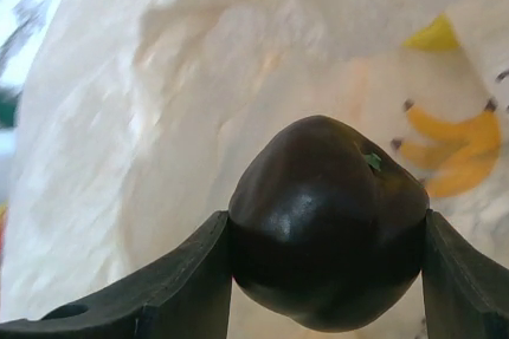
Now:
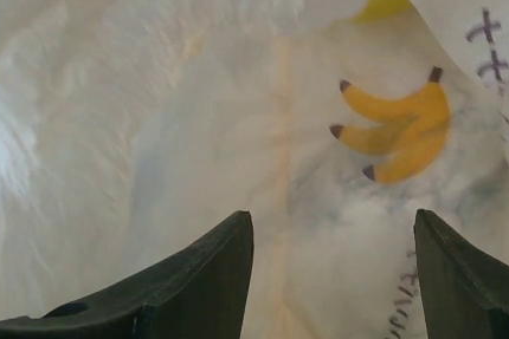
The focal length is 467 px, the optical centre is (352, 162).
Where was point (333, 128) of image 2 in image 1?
[394, 140]
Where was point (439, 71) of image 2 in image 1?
[495, 103]
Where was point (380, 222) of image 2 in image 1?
hidden
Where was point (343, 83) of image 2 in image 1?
[408, 102]
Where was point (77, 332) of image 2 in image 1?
on the gripper
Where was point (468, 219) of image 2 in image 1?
[504, 240]
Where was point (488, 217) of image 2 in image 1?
out of view
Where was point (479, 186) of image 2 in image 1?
out of view
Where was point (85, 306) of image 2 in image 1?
on the gripper
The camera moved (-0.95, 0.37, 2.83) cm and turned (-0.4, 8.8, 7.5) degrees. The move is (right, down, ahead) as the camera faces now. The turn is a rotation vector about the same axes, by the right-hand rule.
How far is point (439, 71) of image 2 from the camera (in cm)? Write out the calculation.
Same point in image 1: (495, 103)
Lens distortion: small
Without the rotation = (495, 103) rotated by (0.4, -8.8, -7.5) degrees = (411, 89)
Shift in x = 411 - 439 = -28 px
Pixels from centre = 411 - 352 = 59 px
Depth = (focal length * move right - pixels from centre * move ahead) / shift = (467 * (-0.95) - 59 * 2.83) / (-28) = (-443.65 - 166.97) / (-28) = -610.62 / (-28) = 21.8 cm
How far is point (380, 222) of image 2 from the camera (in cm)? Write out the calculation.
Same point in image 1: hidden, so can't triangulate
Estimated depth ~ 23.4 cm
